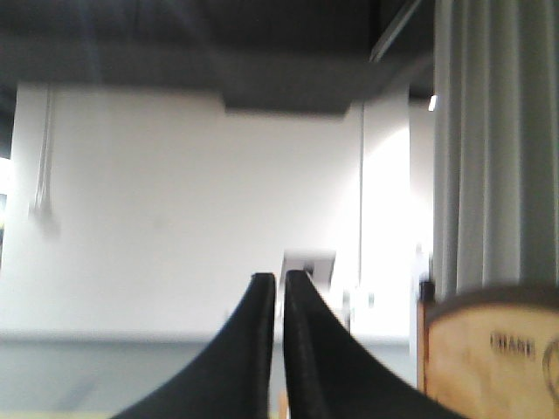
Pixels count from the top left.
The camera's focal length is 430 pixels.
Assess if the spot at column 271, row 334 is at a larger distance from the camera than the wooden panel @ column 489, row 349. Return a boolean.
false
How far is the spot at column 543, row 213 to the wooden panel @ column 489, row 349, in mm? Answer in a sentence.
Measured point to point, the spot at column 543, row 213 and the wooden panel @ column 489, row 349 are 397 mm apart.
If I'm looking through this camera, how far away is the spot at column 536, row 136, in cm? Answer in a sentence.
Relative to the camera, the spot at column 536, row 136 sits at a depth of 122.4 cm.
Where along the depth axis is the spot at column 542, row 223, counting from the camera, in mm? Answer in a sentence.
In camera coordinates, the spot at column 542, row 223 has a depth of 1189 mm.
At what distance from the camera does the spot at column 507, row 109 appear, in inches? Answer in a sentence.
The spot at column 507, row 109 appears at a camera distance of 52.7 in.
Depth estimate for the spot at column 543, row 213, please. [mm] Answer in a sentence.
The distance from the camera to the spot at column 543, row 213 is 1190 mm.
